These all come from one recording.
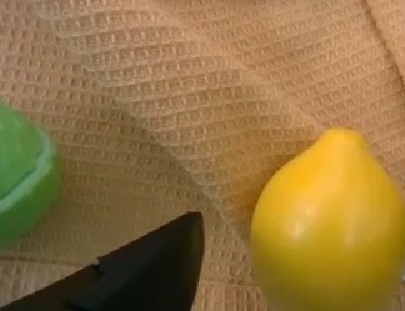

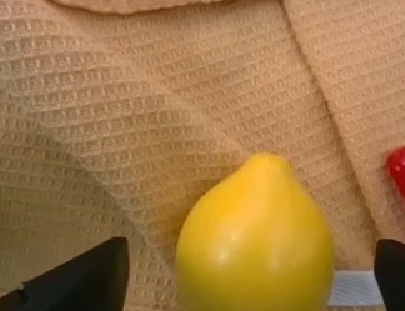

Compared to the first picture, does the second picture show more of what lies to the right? yes
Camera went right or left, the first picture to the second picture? right
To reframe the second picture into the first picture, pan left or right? left
